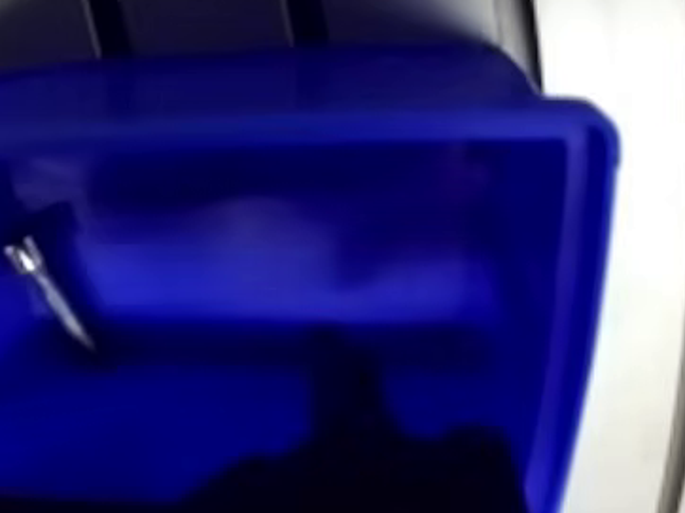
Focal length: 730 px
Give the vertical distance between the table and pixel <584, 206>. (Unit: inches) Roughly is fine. 3
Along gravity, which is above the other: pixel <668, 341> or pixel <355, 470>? pixel <355, 470>
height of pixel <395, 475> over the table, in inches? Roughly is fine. 3
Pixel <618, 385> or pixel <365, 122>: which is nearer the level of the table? pixel <618, 385>
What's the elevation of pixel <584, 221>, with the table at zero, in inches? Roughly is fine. 3
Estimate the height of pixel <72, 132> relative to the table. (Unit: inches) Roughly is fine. 3
